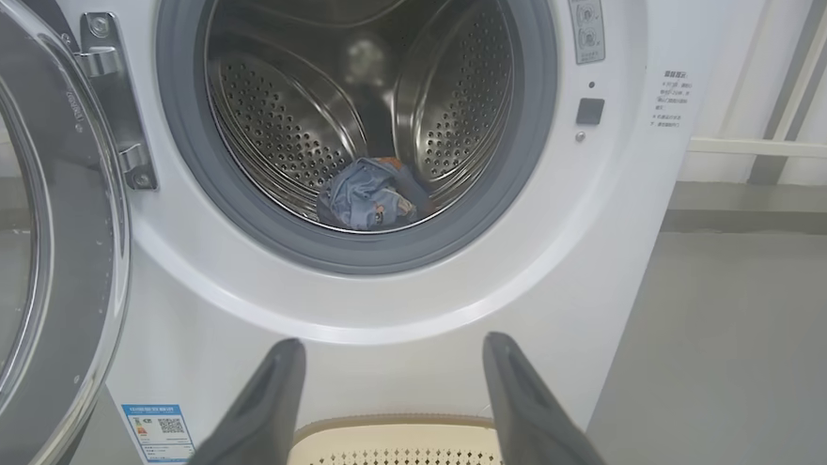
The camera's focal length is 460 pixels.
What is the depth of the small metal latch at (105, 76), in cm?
34.2
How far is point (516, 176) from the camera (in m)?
0.414
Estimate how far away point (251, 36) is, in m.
0.577
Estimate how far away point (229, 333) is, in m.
0.457
